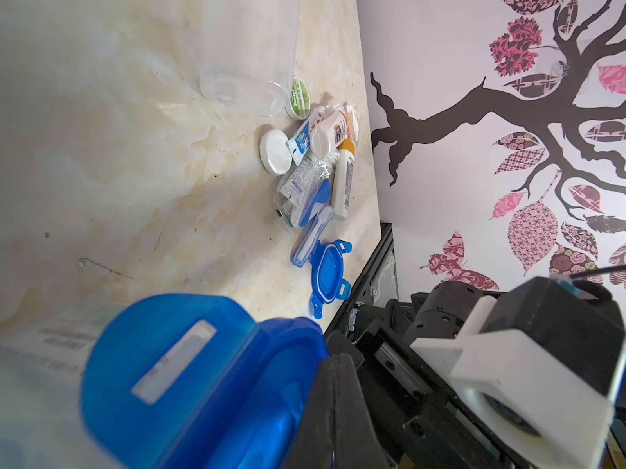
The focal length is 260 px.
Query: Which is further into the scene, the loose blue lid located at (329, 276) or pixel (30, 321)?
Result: The loose blue lid located at (329, 276), by depth.
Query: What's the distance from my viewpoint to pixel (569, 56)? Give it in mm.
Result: 428 mm, roughly.
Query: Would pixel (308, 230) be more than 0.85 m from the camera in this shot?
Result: No
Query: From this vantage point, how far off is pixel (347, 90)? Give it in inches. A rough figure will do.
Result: Roughly 18 in.
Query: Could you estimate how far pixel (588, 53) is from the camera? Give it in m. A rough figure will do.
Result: About 0.42 m from the camera.
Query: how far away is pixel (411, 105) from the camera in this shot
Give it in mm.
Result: About 586 mm from the camera.
